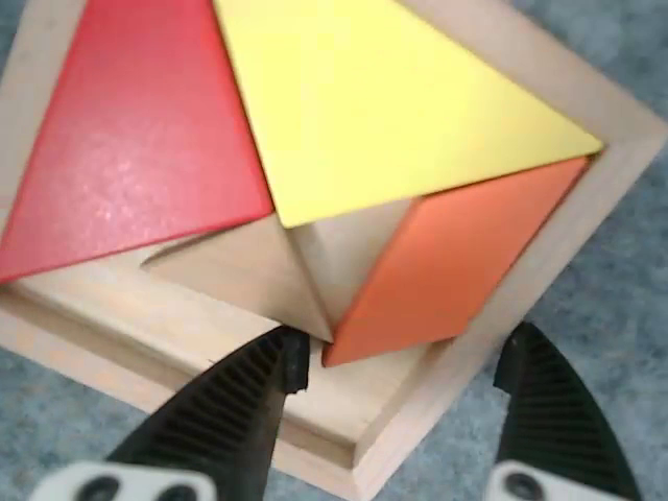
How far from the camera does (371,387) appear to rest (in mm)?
136

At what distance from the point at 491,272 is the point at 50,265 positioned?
0.108m

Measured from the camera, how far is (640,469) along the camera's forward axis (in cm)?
13.8

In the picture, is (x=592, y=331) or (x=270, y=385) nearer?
(x=270, y=385)

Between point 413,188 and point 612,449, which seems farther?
point 413,188

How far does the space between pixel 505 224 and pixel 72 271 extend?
0.367 feet

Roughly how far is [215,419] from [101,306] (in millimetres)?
61

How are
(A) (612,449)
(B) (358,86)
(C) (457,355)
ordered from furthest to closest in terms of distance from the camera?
(C) (457,355)
(B) (358,86)
(A) (612,449)

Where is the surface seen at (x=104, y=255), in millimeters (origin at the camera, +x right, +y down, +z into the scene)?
(-54, 2, 115)

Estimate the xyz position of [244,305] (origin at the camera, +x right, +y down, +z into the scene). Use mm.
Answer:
(-21, 15, 120)

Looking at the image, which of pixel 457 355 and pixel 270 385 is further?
pixel 457 355

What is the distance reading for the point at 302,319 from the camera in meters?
0.121

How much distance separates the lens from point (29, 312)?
126mm

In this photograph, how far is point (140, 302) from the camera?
129mm

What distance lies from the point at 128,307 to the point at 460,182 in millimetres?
93

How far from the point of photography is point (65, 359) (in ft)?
0.412

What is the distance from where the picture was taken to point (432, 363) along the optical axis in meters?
0.127

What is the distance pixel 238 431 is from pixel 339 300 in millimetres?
47

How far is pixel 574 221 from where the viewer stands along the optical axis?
111mm

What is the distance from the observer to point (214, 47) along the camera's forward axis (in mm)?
100

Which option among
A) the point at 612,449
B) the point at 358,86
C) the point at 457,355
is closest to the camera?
the point at 612,449

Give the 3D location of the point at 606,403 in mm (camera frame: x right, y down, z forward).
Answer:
(77, 44, 131)

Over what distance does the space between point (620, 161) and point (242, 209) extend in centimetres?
8.6
